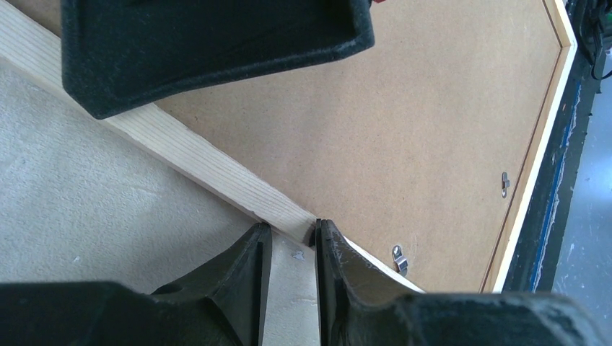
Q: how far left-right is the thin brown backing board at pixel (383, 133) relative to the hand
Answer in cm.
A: Right by 5.2 centimeters
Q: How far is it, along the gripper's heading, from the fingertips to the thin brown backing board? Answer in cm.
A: Roughly 6.4 centimeters
